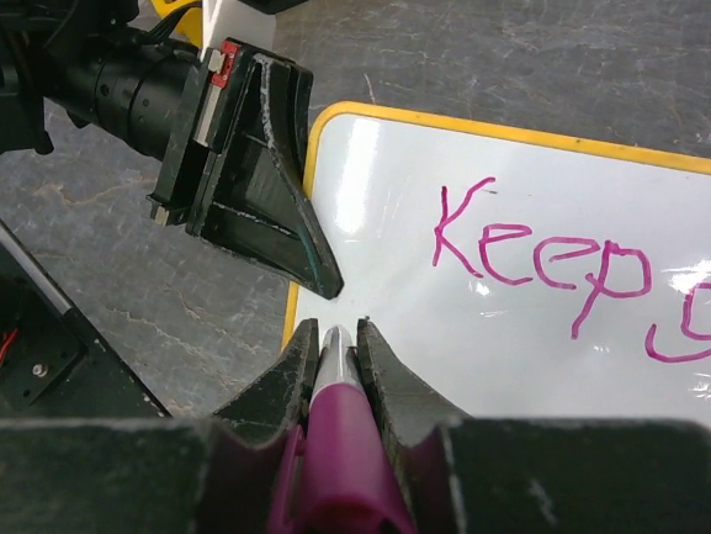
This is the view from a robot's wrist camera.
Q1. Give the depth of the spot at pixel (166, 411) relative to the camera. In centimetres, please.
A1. Around 35.6 centimetres

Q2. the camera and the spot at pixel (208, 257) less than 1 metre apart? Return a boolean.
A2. True

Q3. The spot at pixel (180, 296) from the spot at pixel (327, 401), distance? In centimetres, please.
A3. Around 33.5 centimetres

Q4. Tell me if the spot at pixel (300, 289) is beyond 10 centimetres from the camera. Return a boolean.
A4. True

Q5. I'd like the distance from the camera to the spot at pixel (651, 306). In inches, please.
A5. Around 8.0 inches

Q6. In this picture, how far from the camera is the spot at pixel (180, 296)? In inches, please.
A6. Around 15.6 inches

